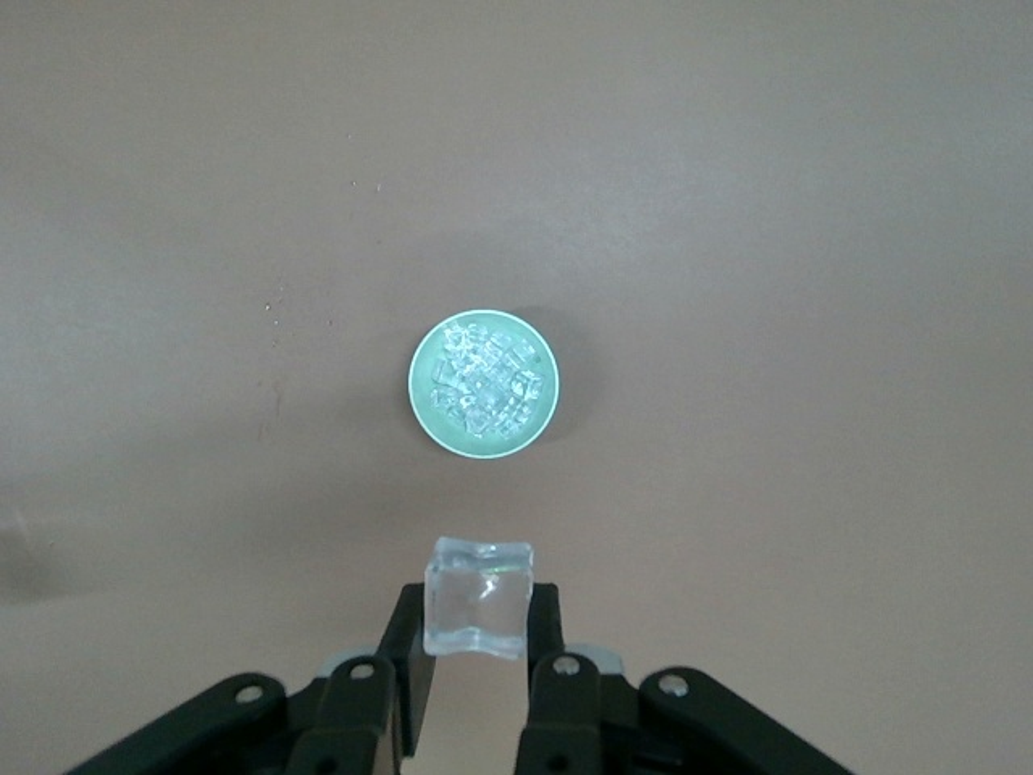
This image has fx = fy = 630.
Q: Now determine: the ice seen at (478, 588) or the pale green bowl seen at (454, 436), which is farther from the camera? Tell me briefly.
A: The pale green bowl is deeper.
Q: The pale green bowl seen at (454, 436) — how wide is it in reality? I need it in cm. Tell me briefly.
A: I'd say 13.9 cm.
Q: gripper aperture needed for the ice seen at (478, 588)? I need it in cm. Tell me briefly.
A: About 2.4 cm.
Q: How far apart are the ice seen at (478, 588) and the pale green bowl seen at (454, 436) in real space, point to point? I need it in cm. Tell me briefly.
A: That's roughly 45.0 cm.
